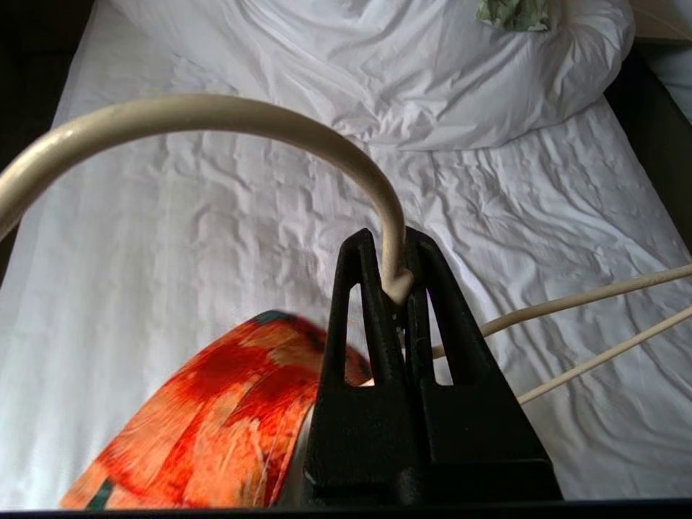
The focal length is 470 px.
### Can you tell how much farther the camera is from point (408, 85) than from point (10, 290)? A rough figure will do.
~169 mm

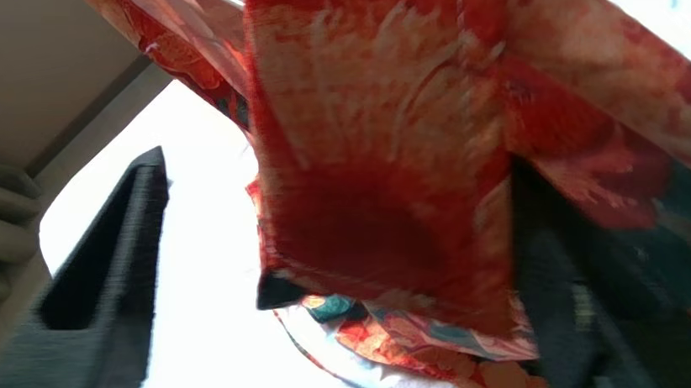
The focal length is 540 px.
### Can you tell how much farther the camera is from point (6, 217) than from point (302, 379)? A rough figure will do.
~864 mm

